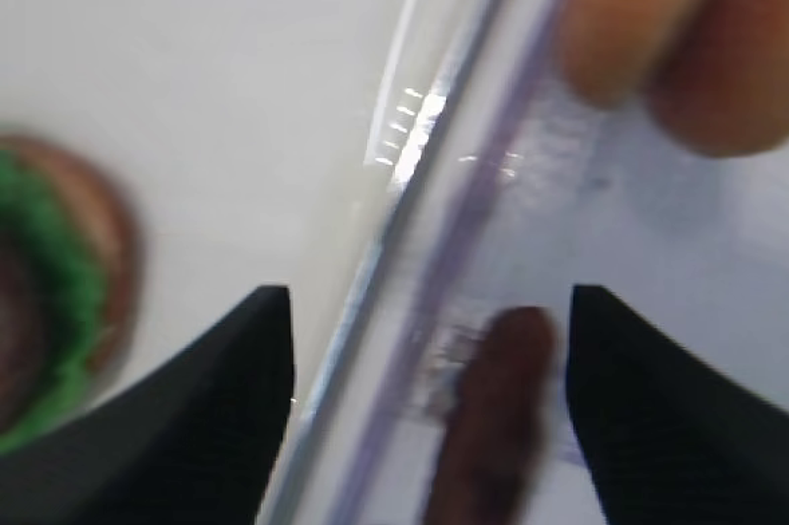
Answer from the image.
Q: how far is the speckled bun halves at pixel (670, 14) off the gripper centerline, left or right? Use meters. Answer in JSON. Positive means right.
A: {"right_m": 0.040}
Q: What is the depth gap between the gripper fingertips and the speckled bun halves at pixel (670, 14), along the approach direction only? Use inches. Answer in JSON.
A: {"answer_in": 0.6}
